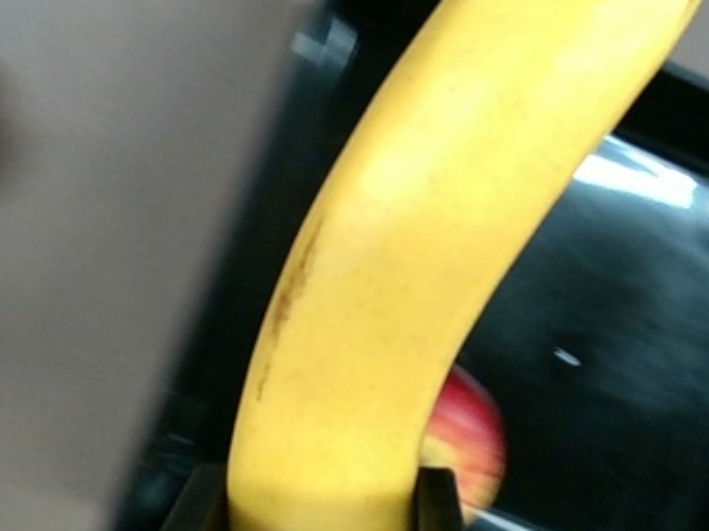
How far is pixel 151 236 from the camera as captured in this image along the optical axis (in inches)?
14.51

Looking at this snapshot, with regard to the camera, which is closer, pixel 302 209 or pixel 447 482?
pixel 447 482

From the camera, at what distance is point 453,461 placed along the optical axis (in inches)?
12.37

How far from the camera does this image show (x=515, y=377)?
37.8cm

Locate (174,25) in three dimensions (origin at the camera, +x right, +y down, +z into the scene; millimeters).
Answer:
(-80, -107, 354)

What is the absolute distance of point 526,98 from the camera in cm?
11.9

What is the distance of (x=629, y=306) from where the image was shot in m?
0.374

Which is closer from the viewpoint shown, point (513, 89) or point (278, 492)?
point (513, 89)

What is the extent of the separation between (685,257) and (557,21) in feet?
0.931

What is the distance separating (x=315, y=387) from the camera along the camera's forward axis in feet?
0.443

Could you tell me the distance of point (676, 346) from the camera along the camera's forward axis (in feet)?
1.235

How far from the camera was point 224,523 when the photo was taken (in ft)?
0.502

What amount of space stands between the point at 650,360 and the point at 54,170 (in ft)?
0.951

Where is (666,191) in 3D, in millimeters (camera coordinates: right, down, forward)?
(145, -35, 366)

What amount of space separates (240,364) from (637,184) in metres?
0.202

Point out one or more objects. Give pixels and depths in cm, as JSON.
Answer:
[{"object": "banana", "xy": [472, 207], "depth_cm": 12.5}]

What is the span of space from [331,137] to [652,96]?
0.453 feet

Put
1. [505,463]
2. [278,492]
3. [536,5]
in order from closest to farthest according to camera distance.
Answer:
[536,5], [278,492], [505,463]
